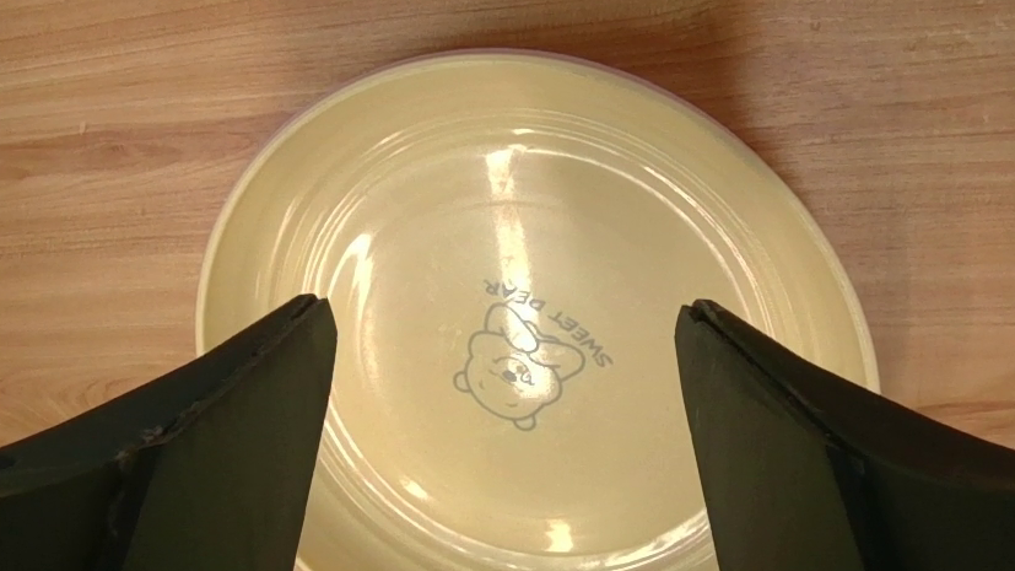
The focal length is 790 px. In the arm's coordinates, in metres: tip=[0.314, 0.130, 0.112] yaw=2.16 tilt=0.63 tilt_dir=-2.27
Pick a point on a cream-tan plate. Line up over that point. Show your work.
Cream-tan plate: at (503, 199)
Where the gripper would land: (563, 196)
Error right in the picture ~ -0.017 m
Error up in the picture ~ -0.001 m
Picture right, in the arm's axes = (cos(yaw), sin(yaw)) = (cos(2.16), sin(2.16)) = (-0.556, 0.831)
Picture up, in the arm's axes = (-sin(yaw), cos(yaw)) = (-0.831, -0.556)
Move = error right * picture right + error up * picture up = -0.017 * (-0.556, 0.831) + (-0.001) * (-0.831, -0.556) = (0.010, -0.014) m
Target = tip + move = (0.314, 0.130) + (0.010, -0.014) = (0.324, 0.116) m
Length of the move = sqrt(0.010**2 + (-0.014)**2) = 0.017 m
Lined up before moving (within 0.02 m)? 0.017 < 0.02, so yes
